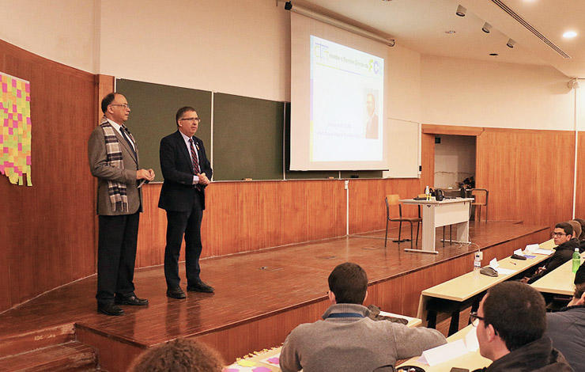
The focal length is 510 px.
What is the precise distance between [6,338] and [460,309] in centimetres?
338

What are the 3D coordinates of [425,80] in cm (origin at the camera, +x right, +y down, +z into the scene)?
(288, -229, 1109)

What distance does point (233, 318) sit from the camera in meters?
3.62

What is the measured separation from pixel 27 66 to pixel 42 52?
339mm

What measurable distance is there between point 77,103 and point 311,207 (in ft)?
13.2

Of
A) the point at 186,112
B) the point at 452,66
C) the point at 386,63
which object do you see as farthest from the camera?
the point at 452,66

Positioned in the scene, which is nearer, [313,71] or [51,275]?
[51,275]

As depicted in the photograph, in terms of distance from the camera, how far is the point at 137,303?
386cm

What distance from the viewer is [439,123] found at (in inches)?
440

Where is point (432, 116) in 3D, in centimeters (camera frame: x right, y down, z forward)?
(304, -150, 1111)

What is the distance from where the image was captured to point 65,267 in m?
4.66

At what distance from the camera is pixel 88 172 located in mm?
5066

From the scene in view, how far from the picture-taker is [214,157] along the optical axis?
6.43 meters

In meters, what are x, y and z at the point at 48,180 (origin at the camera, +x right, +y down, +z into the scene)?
(-2.10, -0.05, 4.42)

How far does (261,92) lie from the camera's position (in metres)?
7.11

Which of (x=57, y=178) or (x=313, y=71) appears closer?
(x=57, y=178)

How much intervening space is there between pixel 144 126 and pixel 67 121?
37.3 inches

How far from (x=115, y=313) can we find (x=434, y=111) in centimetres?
903

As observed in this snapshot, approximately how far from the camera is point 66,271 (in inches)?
184

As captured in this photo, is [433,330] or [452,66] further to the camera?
[452,66]

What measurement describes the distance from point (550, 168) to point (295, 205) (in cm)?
686

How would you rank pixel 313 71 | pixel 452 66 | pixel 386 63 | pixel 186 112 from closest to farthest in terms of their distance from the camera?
1. pixel 186 112
2. pixel 313 71
3. pixel 386 63
4. pixel 452 66

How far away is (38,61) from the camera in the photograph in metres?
4.32
